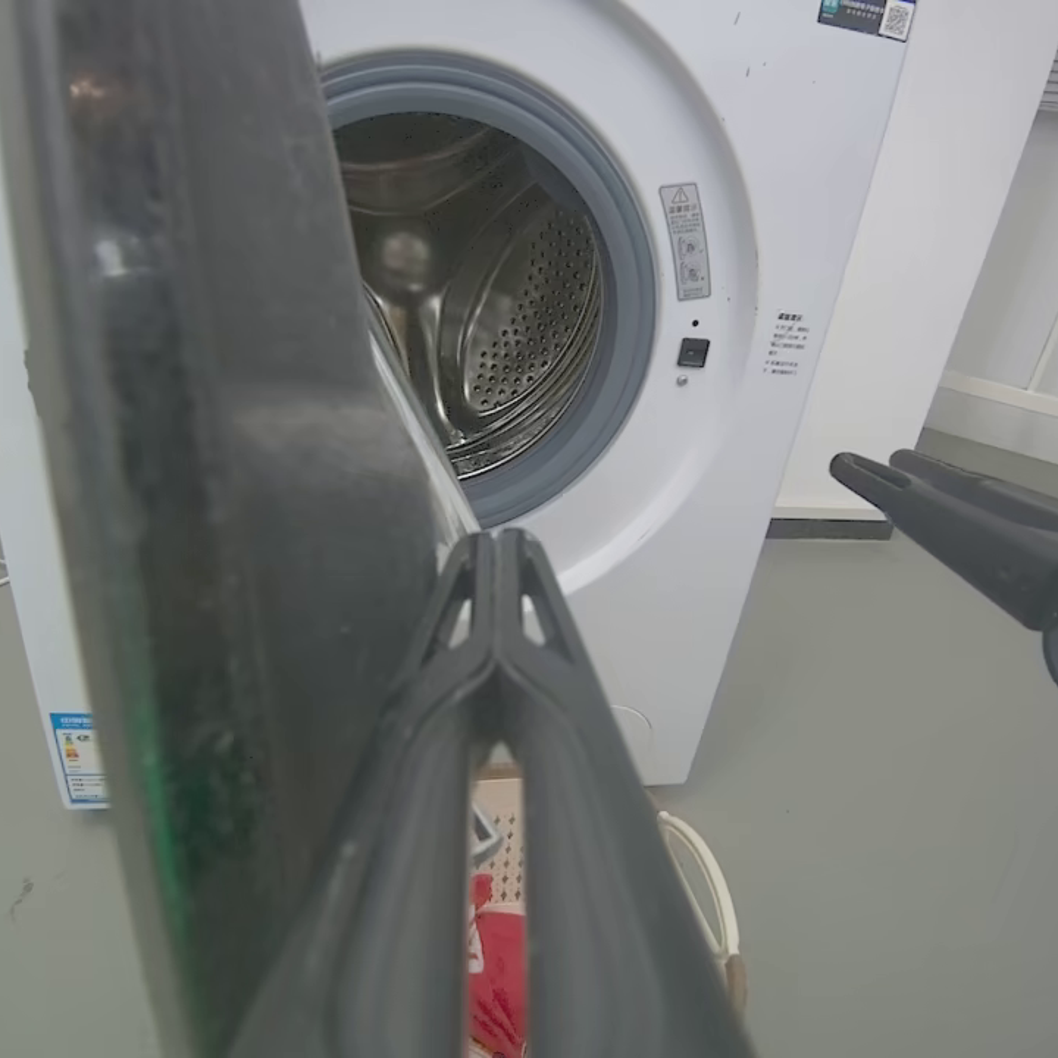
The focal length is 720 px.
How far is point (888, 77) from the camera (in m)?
0.472
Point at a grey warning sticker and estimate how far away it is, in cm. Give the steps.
Location: (682, 193)
Edges: (678, 183), (698, 299)
Apparent size = sqrt((698 - 678)**2 + (299 - 183)**2) = 118 px
Physical size ~ 8.3 cm
Depth = focal length * physical size / apparent size = 720 * 8.3 / 118 = 50.6 cm
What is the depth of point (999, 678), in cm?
103.6
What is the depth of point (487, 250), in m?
0.875
